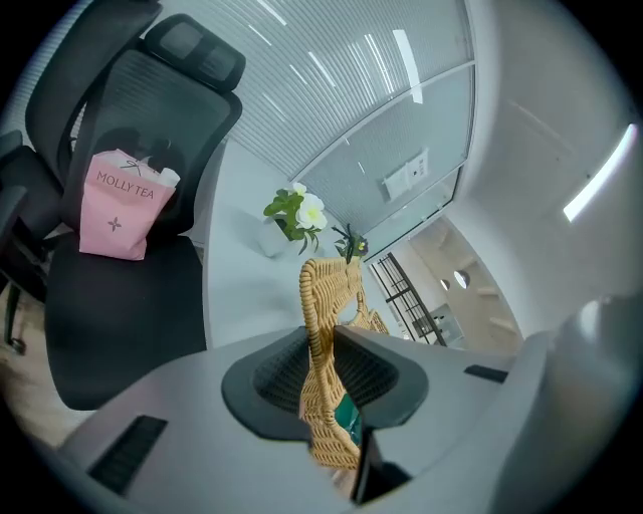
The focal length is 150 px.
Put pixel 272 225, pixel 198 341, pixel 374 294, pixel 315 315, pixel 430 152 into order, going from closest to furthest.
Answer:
pixel 315 315 < pixel 272 225 < pixel 198 341 < pixel 374 294 < pixel 430 152

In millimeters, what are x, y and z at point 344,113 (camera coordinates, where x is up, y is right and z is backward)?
(717, 121, -604)

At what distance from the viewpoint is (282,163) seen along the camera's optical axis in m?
0.722

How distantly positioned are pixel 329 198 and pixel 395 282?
8.136 feet

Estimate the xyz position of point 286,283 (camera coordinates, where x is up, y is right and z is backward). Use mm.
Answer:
(-60, -68, -300)

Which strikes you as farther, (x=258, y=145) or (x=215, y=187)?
(x=258, y=145)

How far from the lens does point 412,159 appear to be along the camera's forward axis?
1.002 m

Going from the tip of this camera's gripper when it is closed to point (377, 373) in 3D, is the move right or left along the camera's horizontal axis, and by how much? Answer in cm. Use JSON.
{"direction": "right", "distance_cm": 2.2}

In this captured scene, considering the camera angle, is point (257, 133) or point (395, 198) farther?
point (395, 198)

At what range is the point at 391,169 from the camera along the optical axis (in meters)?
1.034

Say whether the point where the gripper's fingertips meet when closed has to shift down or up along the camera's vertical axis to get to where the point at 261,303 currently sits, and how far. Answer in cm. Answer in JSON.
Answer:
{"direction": "down", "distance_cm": 2.5}

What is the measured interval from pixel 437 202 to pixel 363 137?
1.918 m

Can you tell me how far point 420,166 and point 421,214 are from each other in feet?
3.772

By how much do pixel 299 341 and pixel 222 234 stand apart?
0.226 m

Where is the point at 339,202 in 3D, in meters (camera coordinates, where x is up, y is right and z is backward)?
(0.406, 0.147, -1.146)

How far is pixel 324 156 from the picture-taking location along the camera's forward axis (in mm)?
765

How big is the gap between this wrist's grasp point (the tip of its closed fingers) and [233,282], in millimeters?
163

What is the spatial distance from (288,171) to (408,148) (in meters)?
0.903

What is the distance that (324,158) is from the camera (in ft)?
2.601

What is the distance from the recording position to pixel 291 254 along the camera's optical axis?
0.383m

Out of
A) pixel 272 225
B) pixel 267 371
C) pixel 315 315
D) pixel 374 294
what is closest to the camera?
pixel 267 371

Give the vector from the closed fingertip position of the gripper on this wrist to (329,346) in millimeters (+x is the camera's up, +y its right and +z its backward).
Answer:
(-22, -1, -1)

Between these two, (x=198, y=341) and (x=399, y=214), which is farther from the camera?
(x=399, y=214)

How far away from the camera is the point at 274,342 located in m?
0.081

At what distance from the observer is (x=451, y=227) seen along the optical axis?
2.140 metres

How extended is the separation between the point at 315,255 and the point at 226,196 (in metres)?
0.311

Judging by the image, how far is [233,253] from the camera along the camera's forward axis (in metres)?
0.230
